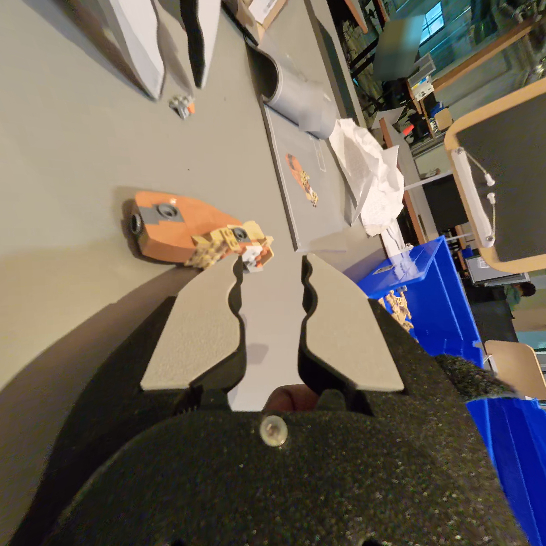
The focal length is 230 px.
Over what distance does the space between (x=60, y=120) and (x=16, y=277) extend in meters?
0.092

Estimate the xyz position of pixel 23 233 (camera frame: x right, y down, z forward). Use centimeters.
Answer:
(-11.7, -1.9, 10.8)

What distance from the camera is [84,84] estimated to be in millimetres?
142

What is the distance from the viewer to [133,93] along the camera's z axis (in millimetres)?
164

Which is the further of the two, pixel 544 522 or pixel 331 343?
pixel 544 522

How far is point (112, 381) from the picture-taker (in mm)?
62

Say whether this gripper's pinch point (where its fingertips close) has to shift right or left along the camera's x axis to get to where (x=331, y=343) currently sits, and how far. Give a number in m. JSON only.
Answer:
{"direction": "right", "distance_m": 0.019}

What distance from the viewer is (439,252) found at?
43.0 cm

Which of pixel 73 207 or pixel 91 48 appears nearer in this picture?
pixel 73 207

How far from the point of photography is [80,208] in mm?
126

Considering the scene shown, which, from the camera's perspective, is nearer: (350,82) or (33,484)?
(33,484)

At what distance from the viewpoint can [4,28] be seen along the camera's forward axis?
0.120 m

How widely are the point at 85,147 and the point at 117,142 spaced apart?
0.020m

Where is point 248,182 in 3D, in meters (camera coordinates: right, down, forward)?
(-0.024, -0.091, 0.230)

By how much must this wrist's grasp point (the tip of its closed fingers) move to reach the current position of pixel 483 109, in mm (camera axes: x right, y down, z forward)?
(426, -322, 320)

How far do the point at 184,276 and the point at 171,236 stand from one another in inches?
1.39

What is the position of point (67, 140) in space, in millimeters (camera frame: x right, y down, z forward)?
(-116, -75, 129)

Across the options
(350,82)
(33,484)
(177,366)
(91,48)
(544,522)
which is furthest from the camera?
(350,82)

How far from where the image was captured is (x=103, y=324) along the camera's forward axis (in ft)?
0.396

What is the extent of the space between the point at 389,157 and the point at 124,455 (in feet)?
1.708

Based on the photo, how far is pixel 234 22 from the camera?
0.919 ft

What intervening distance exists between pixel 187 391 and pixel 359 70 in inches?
205.11

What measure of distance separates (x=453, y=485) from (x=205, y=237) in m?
0.142

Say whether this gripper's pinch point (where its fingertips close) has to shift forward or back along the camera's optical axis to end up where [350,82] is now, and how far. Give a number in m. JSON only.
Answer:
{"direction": "forward", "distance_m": 0.473}

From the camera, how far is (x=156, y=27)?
0.466 feet

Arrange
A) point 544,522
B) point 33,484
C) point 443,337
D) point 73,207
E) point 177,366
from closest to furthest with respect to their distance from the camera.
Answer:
point 177,366 < point 33,484 < point 73,207 < point 544,522 < point 443,337

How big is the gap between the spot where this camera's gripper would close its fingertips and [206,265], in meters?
0.051
